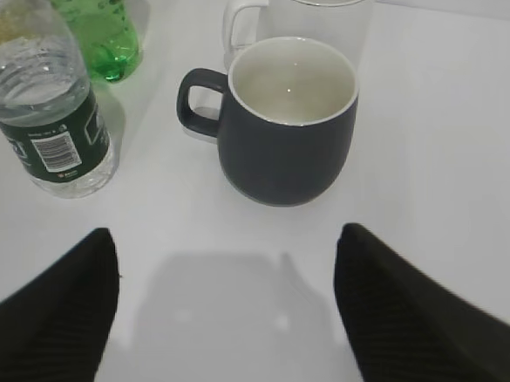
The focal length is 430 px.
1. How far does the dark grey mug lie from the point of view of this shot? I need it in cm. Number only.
22.4
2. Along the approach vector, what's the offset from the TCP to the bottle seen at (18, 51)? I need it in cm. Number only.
11.1
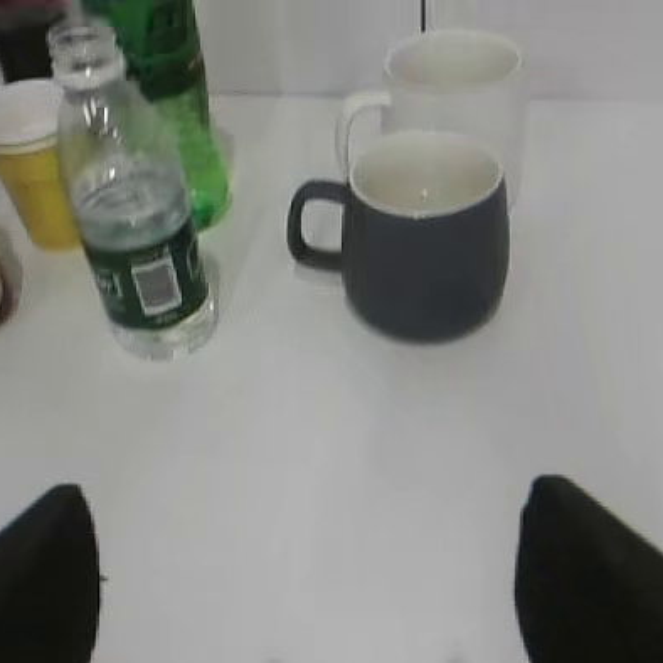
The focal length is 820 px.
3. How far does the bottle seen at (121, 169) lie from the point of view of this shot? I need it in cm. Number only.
36.9
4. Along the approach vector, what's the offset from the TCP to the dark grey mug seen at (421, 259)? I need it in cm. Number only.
27.4
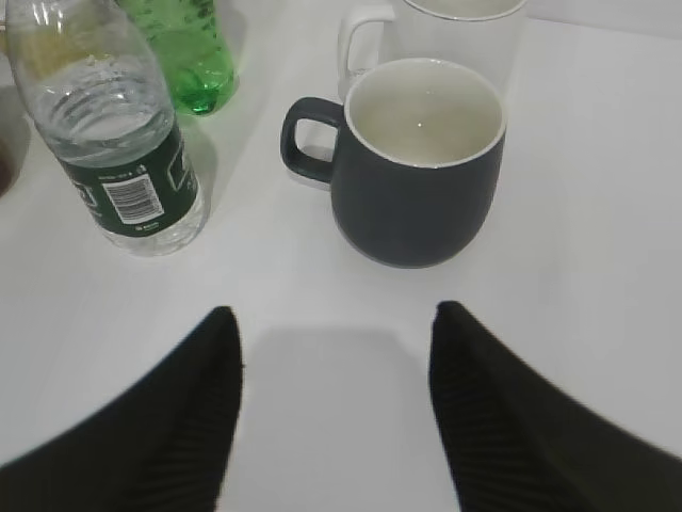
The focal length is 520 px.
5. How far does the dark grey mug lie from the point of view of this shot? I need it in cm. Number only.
22.1
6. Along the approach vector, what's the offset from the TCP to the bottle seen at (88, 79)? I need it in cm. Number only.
11.2
